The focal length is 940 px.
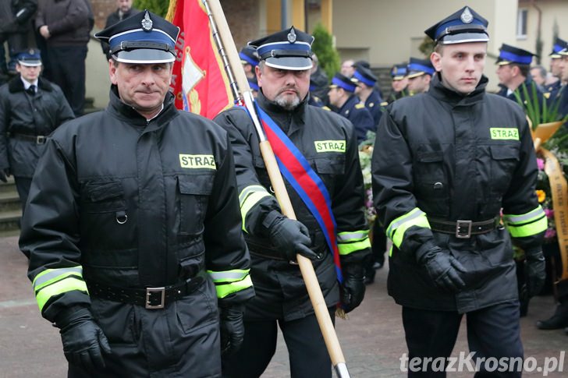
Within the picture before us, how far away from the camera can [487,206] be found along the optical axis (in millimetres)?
5289

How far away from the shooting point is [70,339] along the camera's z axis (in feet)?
12.3

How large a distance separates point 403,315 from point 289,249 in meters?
1.19

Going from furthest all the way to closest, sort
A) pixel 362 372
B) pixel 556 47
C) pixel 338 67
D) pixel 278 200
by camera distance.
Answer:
pixel 338 67, pixel 556 47, pixel 362 372, pixel 278 200

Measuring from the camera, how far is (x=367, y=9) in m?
28.8

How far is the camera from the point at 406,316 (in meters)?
5.49

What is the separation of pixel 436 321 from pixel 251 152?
143 centimetres

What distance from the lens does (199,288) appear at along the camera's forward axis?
4145mm

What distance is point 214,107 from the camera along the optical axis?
5801mm

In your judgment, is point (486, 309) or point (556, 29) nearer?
point (486, 309)

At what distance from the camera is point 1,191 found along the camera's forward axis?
12906 millimetres

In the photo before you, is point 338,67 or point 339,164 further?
point 338,67

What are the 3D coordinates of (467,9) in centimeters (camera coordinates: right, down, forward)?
(107, -105, 546)

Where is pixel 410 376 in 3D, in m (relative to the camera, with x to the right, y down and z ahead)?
(0.73, 1.08, 5.39)

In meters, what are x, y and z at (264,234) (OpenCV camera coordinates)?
(-0.10, 0.24, 4.88)

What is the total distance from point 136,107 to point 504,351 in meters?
2.48

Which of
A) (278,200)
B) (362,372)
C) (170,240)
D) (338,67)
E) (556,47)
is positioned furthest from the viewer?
(338,67)

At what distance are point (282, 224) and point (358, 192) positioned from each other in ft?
2.80

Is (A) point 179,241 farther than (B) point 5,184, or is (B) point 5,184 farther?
(B) point 5,184

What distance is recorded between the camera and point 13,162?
35.1 feet

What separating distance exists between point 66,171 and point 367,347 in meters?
4.10

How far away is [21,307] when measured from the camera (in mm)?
8625

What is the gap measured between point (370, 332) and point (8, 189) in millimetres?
6913
